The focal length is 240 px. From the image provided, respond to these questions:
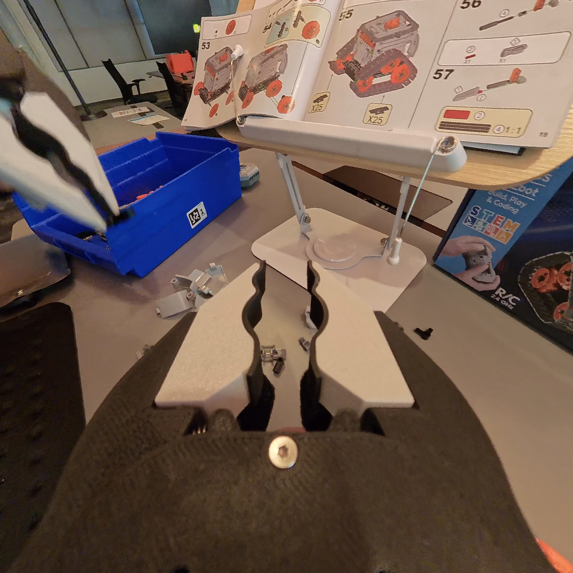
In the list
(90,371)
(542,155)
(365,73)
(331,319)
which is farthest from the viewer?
(90,371)

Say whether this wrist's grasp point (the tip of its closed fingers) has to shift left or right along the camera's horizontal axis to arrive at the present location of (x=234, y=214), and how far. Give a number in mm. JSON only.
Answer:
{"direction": "left", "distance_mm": 100}

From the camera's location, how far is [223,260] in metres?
0.372

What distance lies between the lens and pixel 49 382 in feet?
0.782

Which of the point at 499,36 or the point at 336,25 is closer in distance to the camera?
the point at 499,36

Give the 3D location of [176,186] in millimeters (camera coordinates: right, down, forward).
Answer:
(-158, -142, 343)

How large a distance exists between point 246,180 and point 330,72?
0.322m

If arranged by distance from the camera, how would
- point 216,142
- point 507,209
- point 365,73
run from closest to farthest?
point 365,73 < point 507,209 < point 216,142

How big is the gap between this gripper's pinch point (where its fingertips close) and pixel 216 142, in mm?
416

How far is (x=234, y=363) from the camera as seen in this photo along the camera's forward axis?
73 mm

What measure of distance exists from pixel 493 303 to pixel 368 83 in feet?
0.896

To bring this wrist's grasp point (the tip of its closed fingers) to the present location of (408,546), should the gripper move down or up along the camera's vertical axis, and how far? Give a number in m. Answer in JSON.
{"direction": "down", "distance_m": 0.056}

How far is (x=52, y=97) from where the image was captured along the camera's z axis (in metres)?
0.186

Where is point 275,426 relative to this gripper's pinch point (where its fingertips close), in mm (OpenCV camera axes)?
(-11, 140, 63)

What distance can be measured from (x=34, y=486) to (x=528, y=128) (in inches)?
16.98

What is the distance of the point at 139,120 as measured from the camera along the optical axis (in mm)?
1800

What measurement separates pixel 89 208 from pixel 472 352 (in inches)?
14.54

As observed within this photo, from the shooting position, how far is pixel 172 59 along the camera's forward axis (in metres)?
4.325

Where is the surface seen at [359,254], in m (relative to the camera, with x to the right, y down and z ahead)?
(0.106, -0.046, 0.350)

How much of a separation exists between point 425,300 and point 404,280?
0.036 m

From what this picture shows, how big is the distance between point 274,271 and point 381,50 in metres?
0.248

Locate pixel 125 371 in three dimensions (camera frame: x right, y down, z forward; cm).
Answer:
(-17.4, 9.1, 26.0)

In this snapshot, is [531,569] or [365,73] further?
[365,73]

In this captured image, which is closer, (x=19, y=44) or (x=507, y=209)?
(x=507, y=209)

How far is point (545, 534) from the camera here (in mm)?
161

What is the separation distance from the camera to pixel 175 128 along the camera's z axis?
5.223 ft

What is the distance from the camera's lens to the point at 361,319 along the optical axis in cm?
9.0
